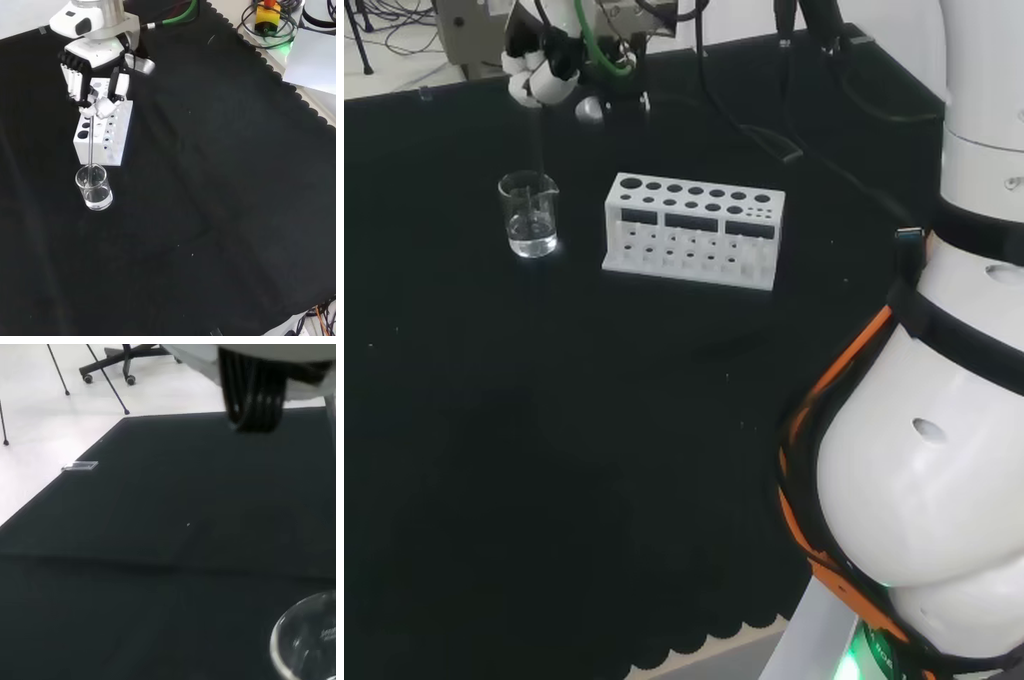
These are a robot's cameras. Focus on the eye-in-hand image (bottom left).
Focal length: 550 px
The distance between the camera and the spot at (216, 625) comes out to 416 mm.
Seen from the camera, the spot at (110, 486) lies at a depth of 658 mm.
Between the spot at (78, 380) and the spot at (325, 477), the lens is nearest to the spot at (325, 477).
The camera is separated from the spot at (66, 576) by 523 mm.
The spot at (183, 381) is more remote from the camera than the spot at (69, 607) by 2728 mm.
